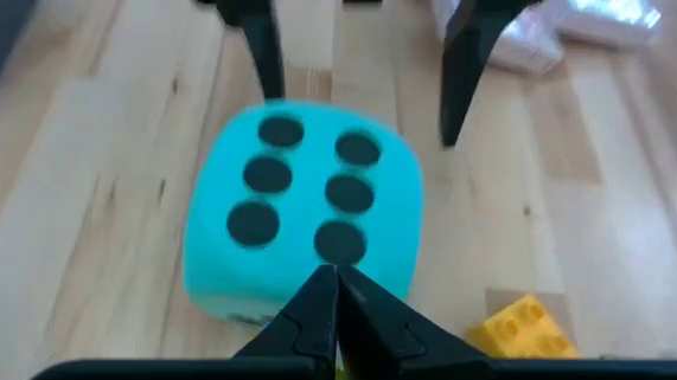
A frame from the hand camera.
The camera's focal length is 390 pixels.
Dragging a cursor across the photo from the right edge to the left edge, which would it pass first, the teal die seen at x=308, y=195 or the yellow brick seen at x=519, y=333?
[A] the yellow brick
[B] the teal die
[A] the yellow brick
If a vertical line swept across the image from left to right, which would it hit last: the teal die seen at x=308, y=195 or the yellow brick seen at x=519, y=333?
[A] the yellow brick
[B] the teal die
[A] the yellow brick
